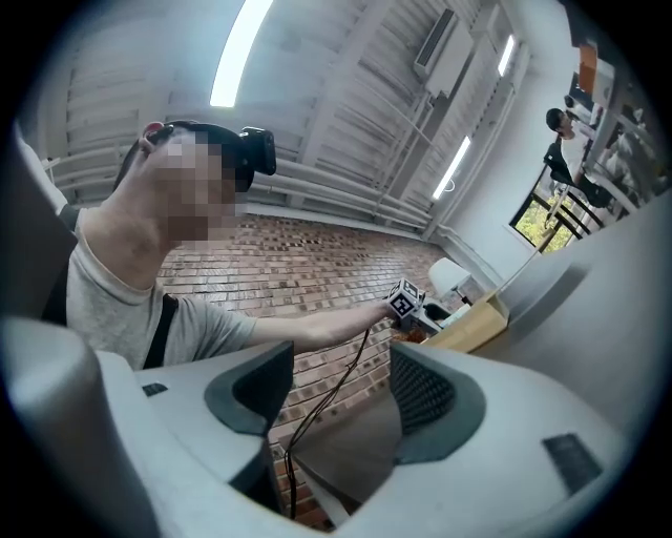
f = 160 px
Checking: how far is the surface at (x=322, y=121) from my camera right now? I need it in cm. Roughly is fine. 121 centimetres.
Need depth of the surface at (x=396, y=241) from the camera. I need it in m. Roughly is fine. That's 2.37 metres.
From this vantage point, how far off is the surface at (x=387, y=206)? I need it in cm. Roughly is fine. Its depth is about 218 centimetres.
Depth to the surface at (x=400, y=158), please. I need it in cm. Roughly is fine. I'd say 203 centimetres.
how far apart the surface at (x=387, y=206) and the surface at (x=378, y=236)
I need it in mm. Best guess: 494 millimetres.
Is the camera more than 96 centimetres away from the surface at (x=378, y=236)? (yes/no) yes
